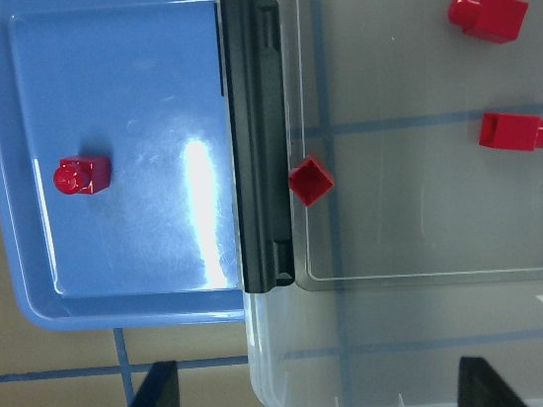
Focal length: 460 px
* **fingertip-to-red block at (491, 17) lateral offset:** right 0.161 m
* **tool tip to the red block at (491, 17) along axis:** 0.244 m
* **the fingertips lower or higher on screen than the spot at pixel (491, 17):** lower
